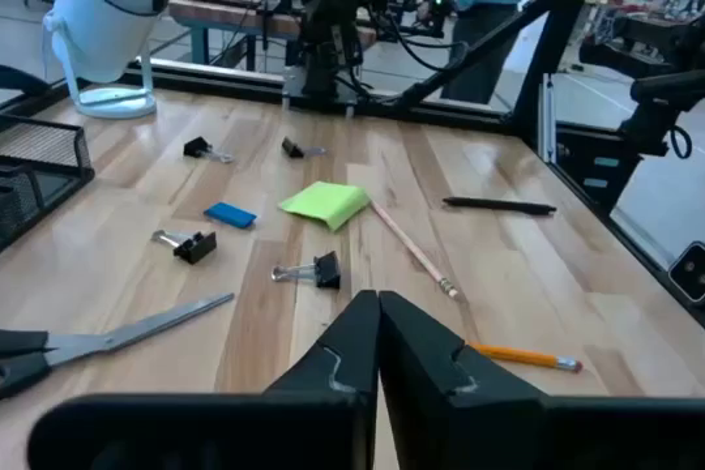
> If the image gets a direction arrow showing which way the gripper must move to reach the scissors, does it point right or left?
left
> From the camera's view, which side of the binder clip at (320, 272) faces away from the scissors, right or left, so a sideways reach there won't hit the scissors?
right
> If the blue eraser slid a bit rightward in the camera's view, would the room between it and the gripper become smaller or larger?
smaller
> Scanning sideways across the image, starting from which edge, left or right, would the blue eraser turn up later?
right
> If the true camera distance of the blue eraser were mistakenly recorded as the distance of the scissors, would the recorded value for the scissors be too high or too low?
too high
